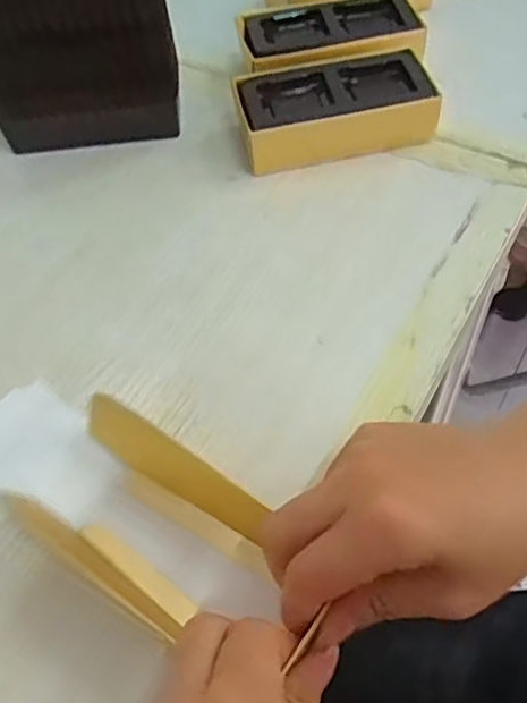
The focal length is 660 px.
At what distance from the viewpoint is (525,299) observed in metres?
1.15

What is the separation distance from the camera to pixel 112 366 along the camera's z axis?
0.33 meters

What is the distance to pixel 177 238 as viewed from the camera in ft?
1.25

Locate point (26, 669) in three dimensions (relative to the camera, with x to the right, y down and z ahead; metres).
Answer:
(-0.090, 0.122, 0.254)

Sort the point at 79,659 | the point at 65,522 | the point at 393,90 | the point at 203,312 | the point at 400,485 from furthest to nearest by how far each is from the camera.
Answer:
the point at 393,90 → the point at 203,312 → the point at 65,522 → the point at 79,659 → the point at 400,485

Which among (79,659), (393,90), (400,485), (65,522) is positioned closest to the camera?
(400,485)

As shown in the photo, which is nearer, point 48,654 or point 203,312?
point 48,654

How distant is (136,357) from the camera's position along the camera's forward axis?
33.4 centimetres

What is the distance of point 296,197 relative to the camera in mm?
389

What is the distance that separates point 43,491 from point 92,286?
0.12 metres

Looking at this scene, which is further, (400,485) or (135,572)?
(135,572)

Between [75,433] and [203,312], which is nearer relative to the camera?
[75,433]

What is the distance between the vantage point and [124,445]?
0.29 metres

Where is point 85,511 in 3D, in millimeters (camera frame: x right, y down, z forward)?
(-76, 69, 286)

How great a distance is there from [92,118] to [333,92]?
148 millimetres

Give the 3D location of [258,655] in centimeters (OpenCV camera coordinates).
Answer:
(-0.1, 9.0, 19.5)

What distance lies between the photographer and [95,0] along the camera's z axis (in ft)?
1.18

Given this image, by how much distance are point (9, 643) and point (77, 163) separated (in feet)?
0.93

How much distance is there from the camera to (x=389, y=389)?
1.024 ft

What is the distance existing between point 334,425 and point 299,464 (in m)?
0.03

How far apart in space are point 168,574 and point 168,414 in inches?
2.98

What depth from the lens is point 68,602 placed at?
0.869ft

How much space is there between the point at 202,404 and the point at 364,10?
30.5 centimetres
